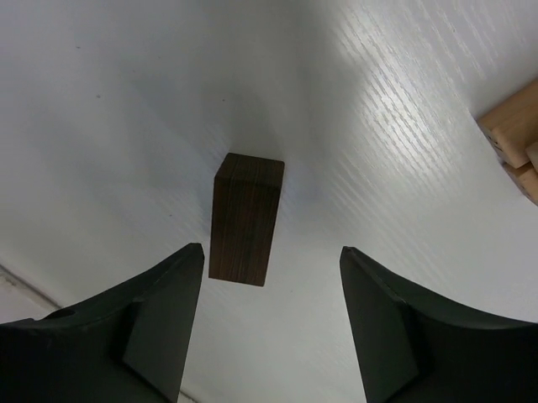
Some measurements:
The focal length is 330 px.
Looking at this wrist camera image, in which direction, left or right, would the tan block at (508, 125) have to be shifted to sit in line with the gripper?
left
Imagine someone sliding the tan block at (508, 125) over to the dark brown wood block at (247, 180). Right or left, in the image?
left
